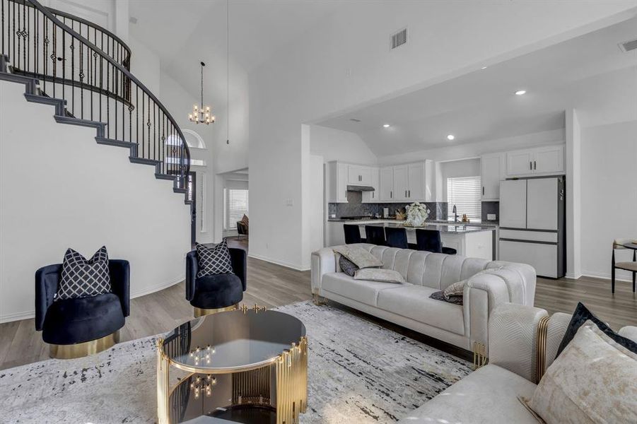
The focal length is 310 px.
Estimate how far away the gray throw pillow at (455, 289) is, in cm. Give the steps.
Opposite edges: (443, 290), (463, 290)
Actual span ≈ 17.5 cm
Span in pixels = 463 - 443 = 20 px
Depth = focal length * actual span / span in pixels = 310 * 17.5 / 20 = 271.2 cm
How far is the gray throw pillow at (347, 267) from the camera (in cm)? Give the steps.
Opposite edges: (339, 256), (358, 269)
Actual span ≈ 28.5 cm
Span in pixels = sqrt((358 - 339)^2 + (269 - 256)^2) = 23 px
Depth = focal length * actual span / span in pixels = 310 * 28.5 / 23 = 384.1 cm
